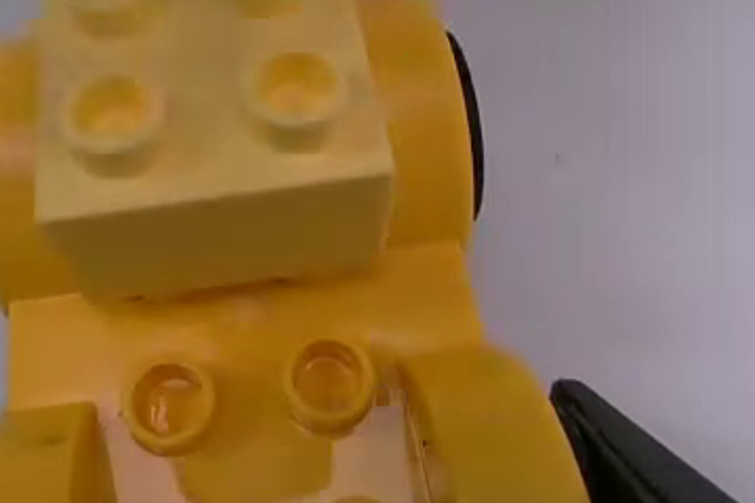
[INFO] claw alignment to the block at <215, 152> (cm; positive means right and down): -0.6, -3.7
